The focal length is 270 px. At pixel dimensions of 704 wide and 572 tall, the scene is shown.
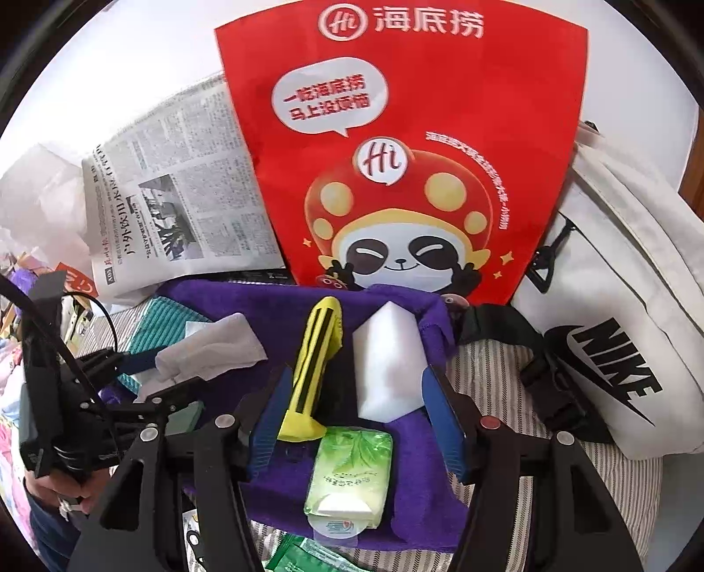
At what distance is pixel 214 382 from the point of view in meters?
0.239

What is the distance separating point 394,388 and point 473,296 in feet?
0.417

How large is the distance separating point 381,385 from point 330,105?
18.7cm

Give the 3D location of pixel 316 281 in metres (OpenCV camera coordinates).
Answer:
(-0.041, -0.017, 0.269)

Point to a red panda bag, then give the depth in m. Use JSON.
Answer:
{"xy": [409, 154], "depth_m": 0.154}

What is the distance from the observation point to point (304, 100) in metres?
0.135

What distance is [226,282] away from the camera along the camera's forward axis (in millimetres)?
276

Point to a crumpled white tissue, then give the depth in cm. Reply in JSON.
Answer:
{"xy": [215, 347], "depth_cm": 22.5}

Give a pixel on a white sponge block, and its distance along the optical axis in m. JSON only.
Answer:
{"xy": [387, 365], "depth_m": 0.181}

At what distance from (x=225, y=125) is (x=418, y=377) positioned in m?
0.229

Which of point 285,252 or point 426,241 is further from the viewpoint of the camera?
point 285,252

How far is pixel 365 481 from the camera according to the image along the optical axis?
15.6 centimetres

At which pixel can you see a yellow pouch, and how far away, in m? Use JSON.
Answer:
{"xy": [315, 365], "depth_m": 0.170}

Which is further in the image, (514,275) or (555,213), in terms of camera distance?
(514,275)

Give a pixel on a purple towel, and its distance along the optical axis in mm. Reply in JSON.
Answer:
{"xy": [246, 304], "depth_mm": 273}

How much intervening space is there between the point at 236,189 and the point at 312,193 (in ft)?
0.228

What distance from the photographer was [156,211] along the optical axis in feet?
0.735

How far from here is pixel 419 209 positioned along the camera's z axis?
18.1 cm

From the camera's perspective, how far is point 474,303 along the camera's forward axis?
0.246 m

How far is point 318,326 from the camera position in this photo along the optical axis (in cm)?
18.8

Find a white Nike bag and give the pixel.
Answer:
[624, 342]

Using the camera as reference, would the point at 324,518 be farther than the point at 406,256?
No

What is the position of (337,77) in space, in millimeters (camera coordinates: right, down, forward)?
(-12, -132, 120)
